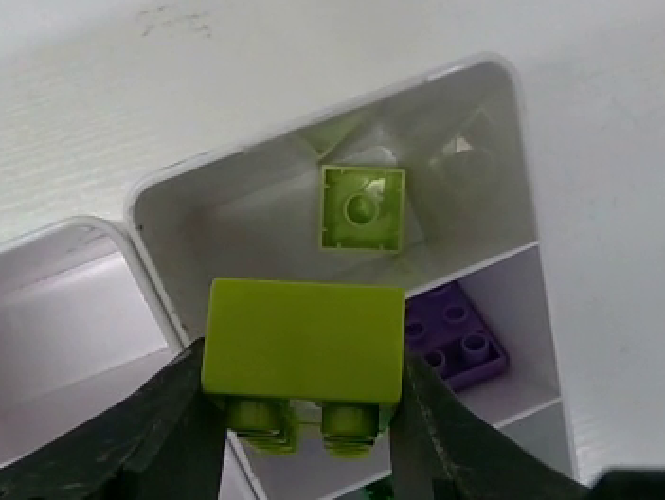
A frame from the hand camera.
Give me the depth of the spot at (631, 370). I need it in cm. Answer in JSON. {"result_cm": 31.8}
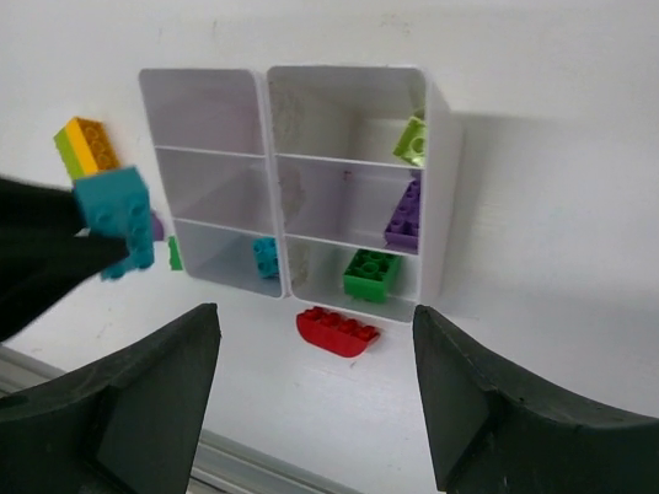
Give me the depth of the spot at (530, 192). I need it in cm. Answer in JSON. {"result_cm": 34.2}
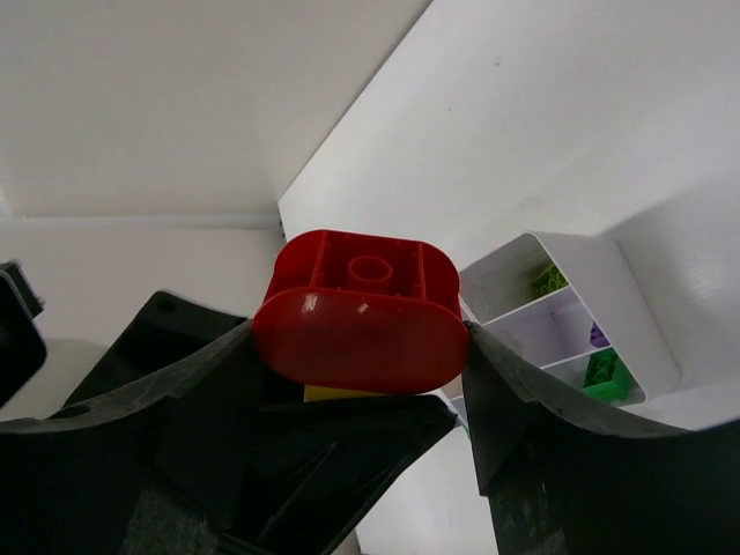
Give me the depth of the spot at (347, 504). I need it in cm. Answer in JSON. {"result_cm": 15.4}
